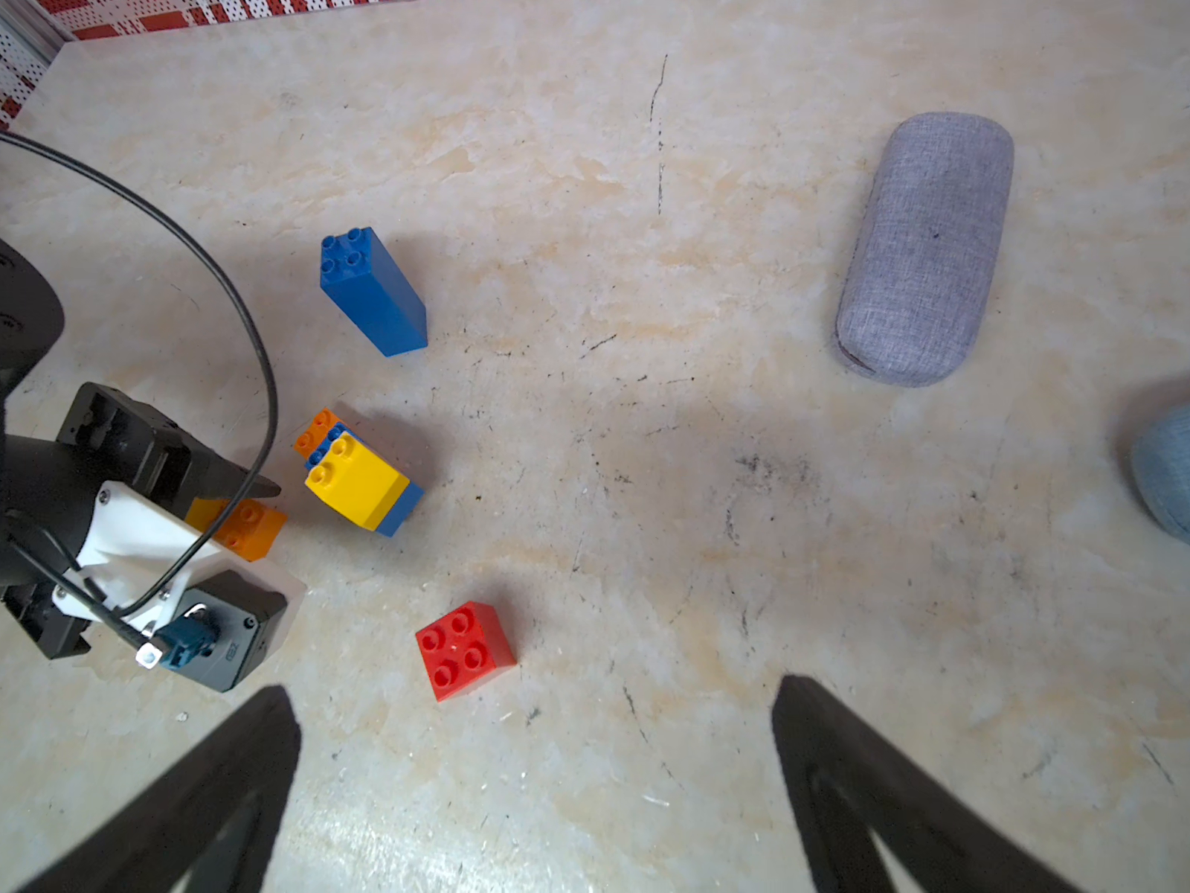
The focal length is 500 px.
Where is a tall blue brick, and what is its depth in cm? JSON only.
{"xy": [373, 292], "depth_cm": 29.7}
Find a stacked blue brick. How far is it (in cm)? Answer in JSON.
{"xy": [404, 505], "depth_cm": 28.6}
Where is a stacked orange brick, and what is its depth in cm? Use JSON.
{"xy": [315, 430], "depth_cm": 32.1}
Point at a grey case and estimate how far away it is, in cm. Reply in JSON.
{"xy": [926, 246], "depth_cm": 25.7}
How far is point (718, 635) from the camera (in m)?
0.252
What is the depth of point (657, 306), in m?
0.323
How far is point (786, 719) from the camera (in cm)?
9.3
